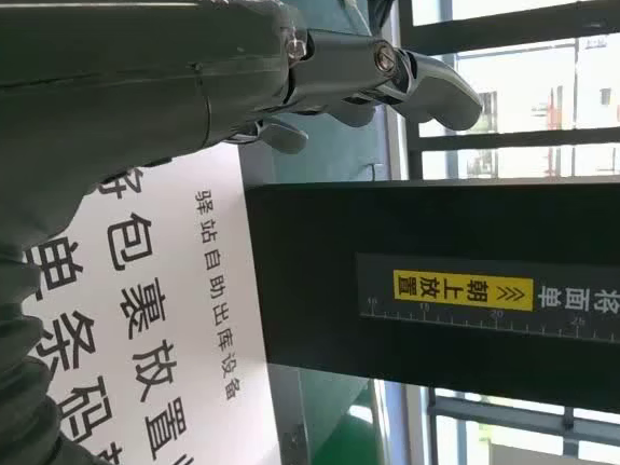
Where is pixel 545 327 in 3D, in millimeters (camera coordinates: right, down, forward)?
(140, 57, 264)

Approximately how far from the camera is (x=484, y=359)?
28.7 centimetres

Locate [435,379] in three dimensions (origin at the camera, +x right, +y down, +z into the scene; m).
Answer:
(0.085, 0.099, 0.307)

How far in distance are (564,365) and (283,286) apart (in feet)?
0.64

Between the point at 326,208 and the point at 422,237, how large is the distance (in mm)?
68

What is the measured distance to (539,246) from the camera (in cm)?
25.6

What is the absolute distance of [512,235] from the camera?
0.860 ft

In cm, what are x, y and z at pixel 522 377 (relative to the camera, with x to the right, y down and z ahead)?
(13.3, 9.0, 27.8)

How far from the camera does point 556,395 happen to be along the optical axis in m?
0.27

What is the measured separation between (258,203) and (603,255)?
0.23 m

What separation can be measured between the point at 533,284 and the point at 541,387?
0.07m

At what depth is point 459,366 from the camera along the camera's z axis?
296mm

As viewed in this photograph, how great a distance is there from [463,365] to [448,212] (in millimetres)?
102

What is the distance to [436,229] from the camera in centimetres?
28.3

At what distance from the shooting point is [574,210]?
0.801 ft

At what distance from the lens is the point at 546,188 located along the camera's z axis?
9.85 inches

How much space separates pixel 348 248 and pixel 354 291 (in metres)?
0.03

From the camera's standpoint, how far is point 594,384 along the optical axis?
258mm
